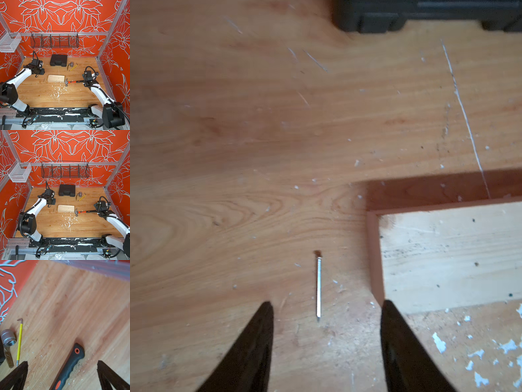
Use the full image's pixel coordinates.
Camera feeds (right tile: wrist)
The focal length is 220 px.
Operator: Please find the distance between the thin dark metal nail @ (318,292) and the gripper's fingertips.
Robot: My estimate: 12.7 cm.
